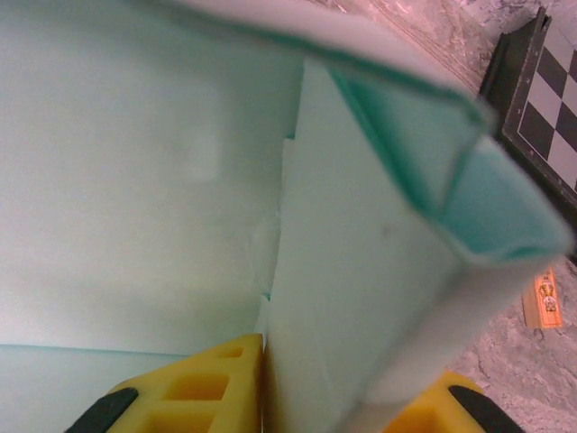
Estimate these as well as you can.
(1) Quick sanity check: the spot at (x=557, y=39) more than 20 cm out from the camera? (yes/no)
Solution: Yes.
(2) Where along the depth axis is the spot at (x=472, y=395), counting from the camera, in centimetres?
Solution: 6.0 cm.
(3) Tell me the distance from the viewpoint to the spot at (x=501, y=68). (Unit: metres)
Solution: 0.335 m.
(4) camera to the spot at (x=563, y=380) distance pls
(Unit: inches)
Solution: 12.2 in.
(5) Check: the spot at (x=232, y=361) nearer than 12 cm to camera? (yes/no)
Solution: Yes.
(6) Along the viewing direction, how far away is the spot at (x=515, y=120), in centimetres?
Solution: 28.7 cm.
